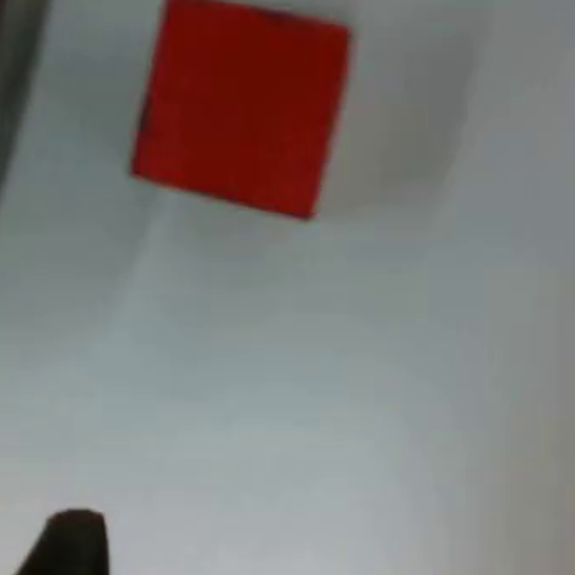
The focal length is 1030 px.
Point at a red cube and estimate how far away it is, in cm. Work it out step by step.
Location: (242, 102)
Endpoints: (220, 199), (263, 7)
Apparent size = √((263 - 220)² + (199 - 7)²) = 197 px
Real size ≈ 4.9 cm
Depth = focal length × real size / apparent size = 1030 × 4.9 / 197 = 25.6 cm
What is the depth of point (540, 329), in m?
0.296
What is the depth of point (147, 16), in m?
0.312
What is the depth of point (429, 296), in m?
0.300
